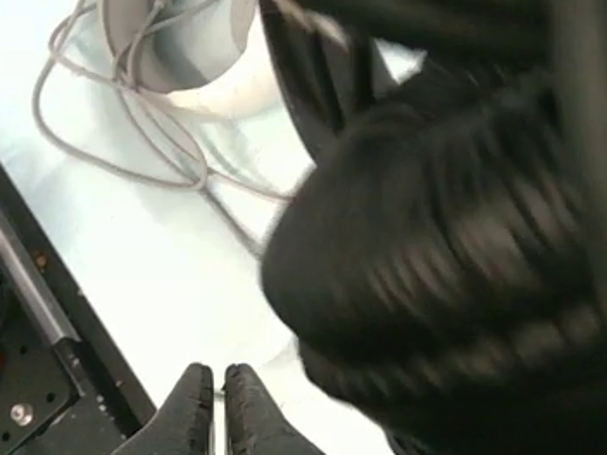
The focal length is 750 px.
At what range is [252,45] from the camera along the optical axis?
41.4 cm

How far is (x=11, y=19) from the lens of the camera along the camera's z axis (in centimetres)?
57.6

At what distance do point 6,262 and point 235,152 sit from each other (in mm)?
180

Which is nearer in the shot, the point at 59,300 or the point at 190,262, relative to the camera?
the point at 190,262

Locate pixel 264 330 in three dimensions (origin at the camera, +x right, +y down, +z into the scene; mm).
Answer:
(-24, 60, 431)

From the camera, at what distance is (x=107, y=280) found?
0.473 m

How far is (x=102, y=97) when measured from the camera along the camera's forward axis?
0.525 m

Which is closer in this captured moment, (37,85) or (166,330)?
(166,330)

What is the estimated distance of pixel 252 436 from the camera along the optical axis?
0.326 feet

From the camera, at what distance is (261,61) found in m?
0.413

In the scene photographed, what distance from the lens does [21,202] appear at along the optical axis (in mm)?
535

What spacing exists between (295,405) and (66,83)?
295mm

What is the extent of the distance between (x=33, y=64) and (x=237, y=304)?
26.2 cm

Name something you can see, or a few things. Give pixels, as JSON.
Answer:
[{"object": "black earcup", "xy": [552, 276]}]

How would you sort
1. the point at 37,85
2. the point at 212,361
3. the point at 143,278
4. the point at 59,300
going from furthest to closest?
1. the point at 37,85
2. the point at 59,300
3. the point at 143,278
4. the point at 212,361

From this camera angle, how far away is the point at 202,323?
44.4 cm

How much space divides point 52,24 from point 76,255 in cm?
19.3

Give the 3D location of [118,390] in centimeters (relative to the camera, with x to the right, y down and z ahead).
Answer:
(-11.9, 10.4, 45.8)
